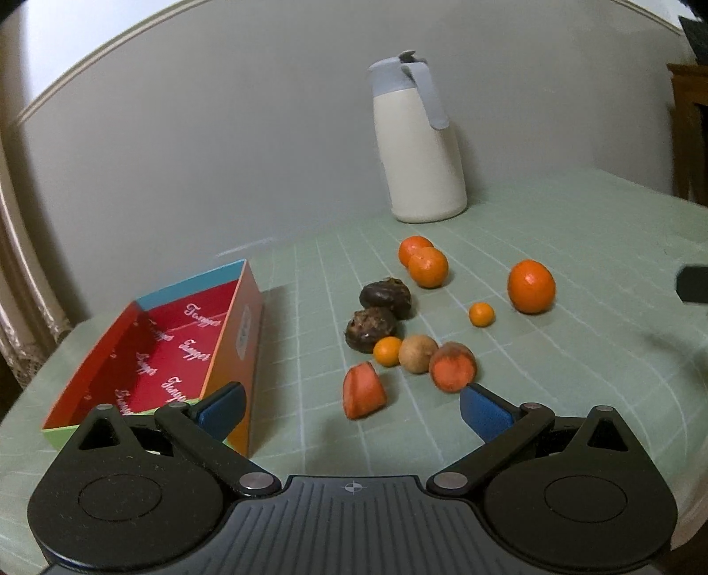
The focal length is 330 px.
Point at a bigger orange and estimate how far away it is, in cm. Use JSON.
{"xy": [531, 285], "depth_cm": 23.3}
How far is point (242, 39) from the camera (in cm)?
44.1
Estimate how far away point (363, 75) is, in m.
0.507
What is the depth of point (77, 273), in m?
0.582
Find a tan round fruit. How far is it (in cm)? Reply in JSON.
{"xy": [418, 354], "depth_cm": 22.0}
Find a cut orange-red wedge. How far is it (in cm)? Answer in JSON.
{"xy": [364, 392], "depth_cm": 19.9}
